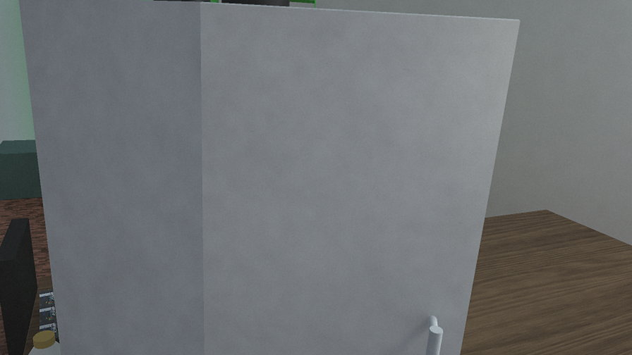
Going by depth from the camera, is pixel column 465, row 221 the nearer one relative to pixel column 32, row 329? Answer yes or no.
yes
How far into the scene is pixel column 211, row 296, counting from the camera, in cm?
45.2
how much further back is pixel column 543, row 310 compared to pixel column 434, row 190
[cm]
74.1
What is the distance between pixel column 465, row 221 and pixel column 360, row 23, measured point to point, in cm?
18.2
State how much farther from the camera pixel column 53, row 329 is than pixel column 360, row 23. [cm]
52.8
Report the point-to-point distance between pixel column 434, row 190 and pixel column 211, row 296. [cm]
23.5
